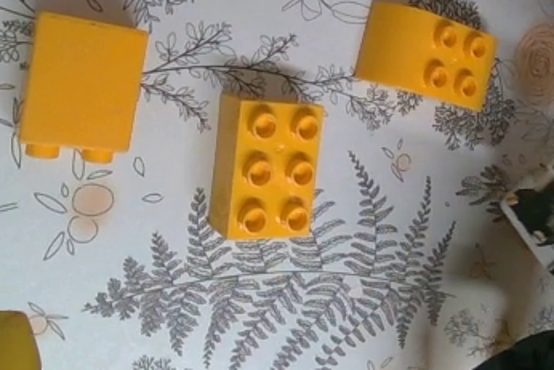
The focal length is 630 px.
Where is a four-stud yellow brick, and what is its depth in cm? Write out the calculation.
Location: (415, 50)
Endpoints: (417, 92), (438, 17)
Size in pixels = sqrt((438 - 417)**2 + (92 - 17)**2) = 78 px
Physical size ~ 3.0 cm
Distance from the camera = focal length * physical size / size in pixels = 630 * 3.0 / 78 = 24.2 cm
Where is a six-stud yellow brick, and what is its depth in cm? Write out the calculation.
Location: (269, 141)
Endpoints: (257, 237), (272, 104)
Size in pixels = sqrt((272 - 257)**2 + (237 - 104)**2) = 134 px
Physical size ~ 4.5 cm
Distance from the camera = focal length * physical size / size in pixels = 630 * 4.5 / 134 = 21.2 cm
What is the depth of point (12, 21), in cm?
18.5
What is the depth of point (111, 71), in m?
0.187
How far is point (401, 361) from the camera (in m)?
0.282
